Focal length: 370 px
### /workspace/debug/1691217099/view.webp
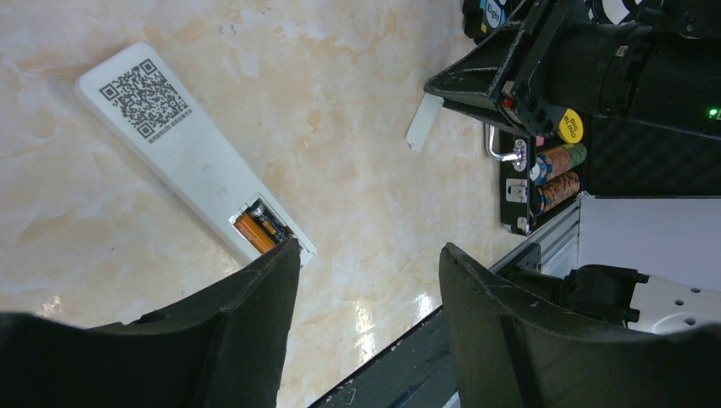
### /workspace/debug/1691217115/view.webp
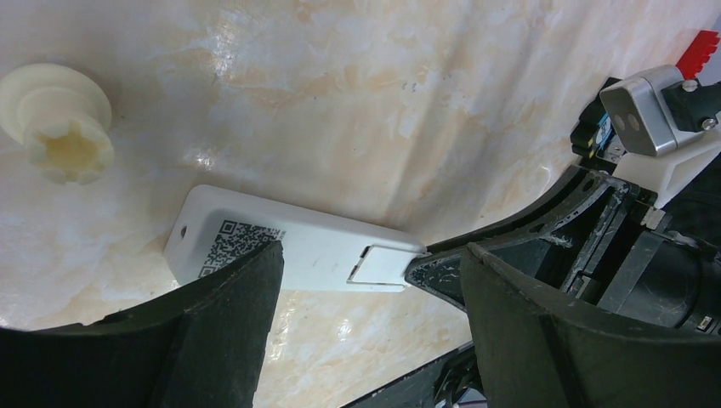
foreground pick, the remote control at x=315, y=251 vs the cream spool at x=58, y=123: The cream spool.
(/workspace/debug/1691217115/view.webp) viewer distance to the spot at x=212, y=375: 8.7 centimetres.
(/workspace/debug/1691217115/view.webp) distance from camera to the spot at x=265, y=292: 12.9 centimetres.
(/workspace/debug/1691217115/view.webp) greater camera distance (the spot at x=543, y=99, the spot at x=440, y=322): The spot at x=440, y=322.
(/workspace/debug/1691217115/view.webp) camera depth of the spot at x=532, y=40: 23.9 centimetres.
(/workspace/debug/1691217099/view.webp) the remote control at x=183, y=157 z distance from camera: 17.5 centimetres.
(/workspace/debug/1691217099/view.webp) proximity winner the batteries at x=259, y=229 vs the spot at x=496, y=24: The batteries at x=259, y=229.
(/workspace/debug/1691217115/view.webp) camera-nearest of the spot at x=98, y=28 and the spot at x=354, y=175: The spot at x=98, y=28.
